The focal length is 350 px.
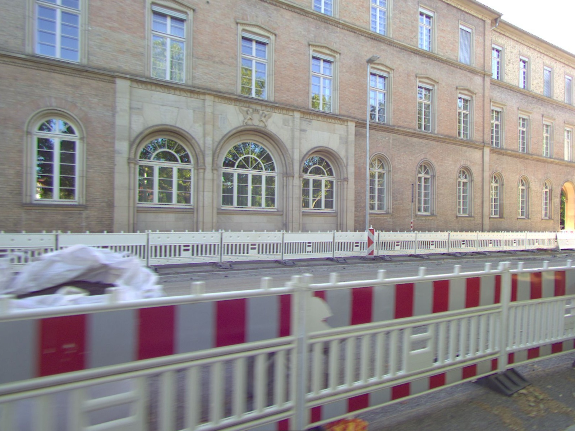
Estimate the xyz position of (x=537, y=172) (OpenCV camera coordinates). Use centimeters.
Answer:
(1768, -288, 2444)

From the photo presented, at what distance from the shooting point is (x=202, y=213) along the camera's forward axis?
42.8 ft

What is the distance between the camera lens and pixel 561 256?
1667cm

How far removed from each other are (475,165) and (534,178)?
7047 mm

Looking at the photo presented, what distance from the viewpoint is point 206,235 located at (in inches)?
438

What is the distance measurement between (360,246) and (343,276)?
4557mm

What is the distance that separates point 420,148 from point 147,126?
1336 cm

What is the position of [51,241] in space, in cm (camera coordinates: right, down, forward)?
(-602, 64, 925)

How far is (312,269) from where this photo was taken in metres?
11.4

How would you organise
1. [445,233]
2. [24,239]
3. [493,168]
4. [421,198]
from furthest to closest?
[493,168]
[421,198]
[445,233]
[24,239]

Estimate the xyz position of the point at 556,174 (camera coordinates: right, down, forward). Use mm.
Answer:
(19992, -2952, 25681)

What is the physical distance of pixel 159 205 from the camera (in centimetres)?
1278

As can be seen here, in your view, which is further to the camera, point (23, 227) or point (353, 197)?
point (353, 197)

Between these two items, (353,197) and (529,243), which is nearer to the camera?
(353,197)

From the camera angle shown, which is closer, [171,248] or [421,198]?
[171,248]

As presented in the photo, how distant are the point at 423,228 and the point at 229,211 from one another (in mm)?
8457

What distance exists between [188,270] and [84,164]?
15.9 ft

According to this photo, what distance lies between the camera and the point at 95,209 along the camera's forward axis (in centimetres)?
1151

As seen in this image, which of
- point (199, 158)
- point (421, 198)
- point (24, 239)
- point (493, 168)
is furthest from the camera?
point (493, 168)

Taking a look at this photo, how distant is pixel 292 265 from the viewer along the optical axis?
1163 cm

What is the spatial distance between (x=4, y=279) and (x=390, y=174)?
15170 millimetres

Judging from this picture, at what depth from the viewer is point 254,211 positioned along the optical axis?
14466 mm

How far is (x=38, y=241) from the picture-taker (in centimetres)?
910
